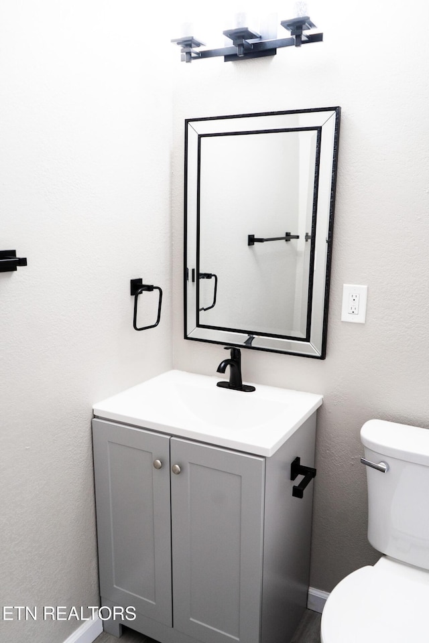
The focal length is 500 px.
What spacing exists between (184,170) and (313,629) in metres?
1.76

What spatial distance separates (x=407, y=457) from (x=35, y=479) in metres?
1.09

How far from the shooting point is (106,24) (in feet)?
5.14

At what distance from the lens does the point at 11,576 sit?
1.42 meters

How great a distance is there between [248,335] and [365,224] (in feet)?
1.91

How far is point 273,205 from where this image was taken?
1784mm

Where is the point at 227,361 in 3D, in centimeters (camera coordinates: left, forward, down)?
(-5, 178, 14)

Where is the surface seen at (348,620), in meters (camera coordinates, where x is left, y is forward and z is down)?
(-0.34, 1.27, 0.75)

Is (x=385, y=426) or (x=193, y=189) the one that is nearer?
(x=385, y=426)

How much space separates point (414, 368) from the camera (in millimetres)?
1647

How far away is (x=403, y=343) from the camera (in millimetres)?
1651

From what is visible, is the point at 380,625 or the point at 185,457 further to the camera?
the point at 185,457

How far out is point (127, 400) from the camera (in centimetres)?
175

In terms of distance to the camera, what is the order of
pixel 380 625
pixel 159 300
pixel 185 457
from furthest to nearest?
pixel 159 300 → pixel 185 457 → pixel 380 625

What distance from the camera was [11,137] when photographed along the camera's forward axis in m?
1.30

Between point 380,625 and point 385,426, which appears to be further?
point 385,426

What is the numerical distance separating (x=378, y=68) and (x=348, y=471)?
4.41ft

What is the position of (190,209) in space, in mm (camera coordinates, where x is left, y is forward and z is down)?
(92, 1937, -432)

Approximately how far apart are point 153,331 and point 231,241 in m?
0.46

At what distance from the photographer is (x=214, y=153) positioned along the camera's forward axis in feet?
6.10

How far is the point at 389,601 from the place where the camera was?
133cm

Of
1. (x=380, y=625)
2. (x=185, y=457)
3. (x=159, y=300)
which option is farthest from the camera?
(x=159, y=300)

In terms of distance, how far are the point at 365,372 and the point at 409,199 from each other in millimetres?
582
